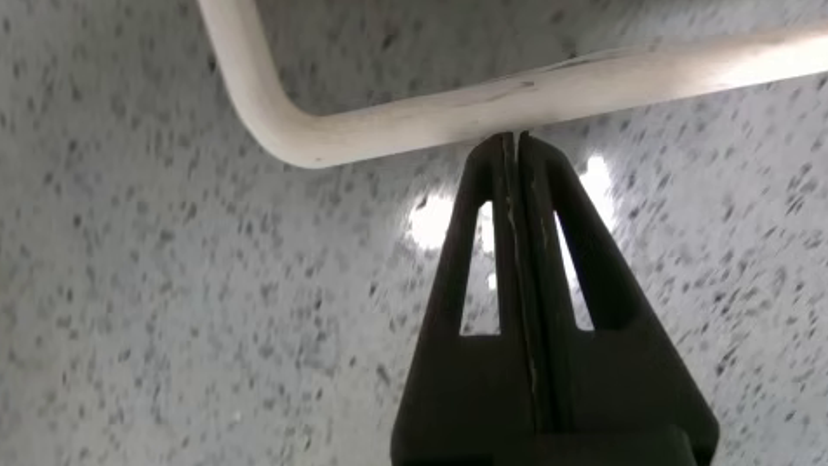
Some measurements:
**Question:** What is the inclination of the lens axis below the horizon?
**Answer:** About 66°.

